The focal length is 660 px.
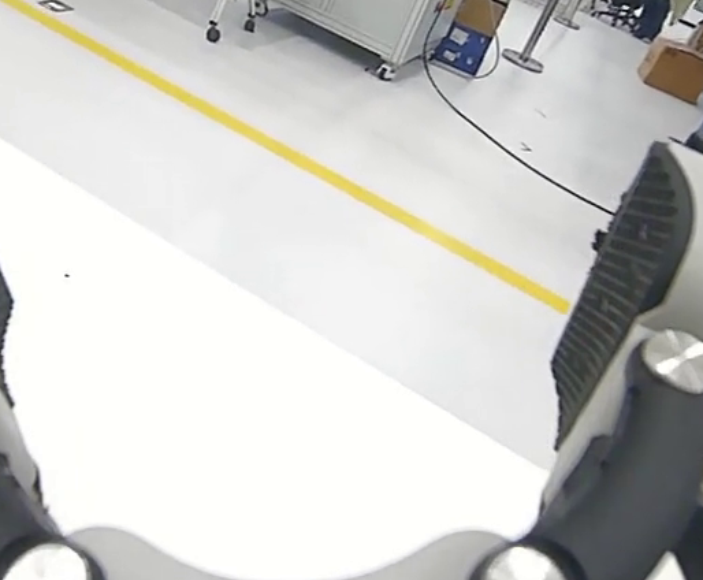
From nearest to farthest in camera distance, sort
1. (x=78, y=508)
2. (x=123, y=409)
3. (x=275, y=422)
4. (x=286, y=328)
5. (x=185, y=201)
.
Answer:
(x=78, y=508), (x=123, y=409), (x=275, y=422), (x=286, y=328), (x=185, y=201)

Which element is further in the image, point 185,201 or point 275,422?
point 185,201

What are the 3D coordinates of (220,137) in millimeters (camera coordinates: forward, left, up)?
(2205, 433, 533)

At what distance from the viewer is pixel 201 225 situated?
5.976 ft

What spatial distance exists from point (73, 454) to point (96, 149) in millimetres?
1673

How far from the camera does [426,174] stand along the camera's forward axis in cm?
259.1

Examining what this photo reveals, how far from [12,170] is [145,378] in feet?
0.819

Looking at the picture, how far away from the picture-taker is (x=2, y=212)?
0.512 meters

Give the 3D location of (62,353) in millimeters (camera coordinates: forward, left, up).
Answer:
(446, 196, -45)

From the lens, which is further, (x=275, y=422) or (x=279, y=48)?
(x=279, y=48)

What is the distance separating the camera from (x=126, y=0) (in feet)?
9.201

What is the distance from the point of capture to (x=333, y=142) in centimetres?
248.9

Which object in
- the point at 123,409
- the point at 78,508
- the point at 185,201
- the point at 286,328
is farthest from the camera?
the point at 185,201

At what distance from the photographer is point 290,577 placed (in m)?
0.407

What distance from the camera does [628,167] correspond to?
11.602ft

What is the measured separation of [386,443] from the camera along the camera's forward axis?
508 mm

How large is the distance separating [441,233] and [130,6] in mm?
1806

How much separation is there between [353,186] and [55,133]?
1032 mm

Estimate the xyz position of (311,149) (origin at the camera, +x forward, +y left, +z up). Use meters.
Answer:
(2.390, 0.125, 0.526)

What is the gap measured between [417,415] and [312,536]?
0.147 metres

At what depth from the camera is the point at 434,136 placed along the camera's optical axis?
2.920 meters

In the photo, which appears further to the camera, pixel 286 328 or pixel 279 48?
pixel 279 48
